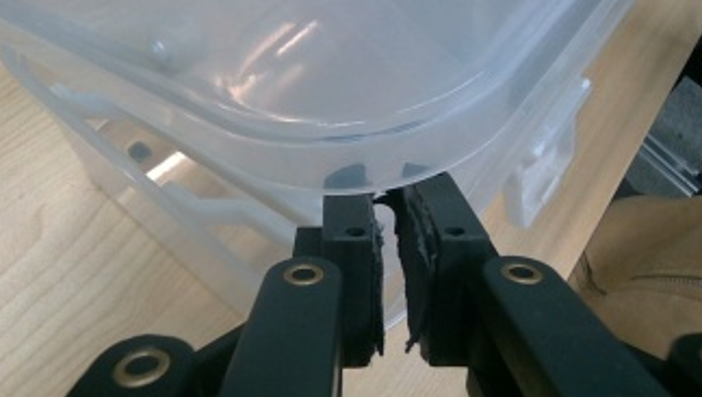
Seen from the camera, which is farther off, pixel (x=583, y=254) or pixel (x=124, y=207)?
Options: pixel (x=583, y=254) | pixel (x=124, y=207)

pixel (x=583, y=254)

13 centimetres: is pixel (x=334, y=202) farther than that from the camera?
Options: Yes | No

No

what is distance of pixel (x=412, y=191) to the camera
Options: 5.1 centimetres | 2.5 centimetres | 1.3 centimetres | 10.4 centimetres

10.4 centimetres

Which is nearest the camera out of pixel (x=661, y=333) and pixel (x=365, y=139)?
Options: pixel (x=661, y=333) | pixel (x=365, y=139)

pixel (x=365, y=139)

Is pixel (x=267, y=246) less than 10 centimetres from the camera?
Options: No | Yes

No

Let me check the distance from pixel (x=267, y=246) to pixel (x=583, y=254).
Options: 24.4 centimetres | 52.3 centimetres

24.4 centimetres

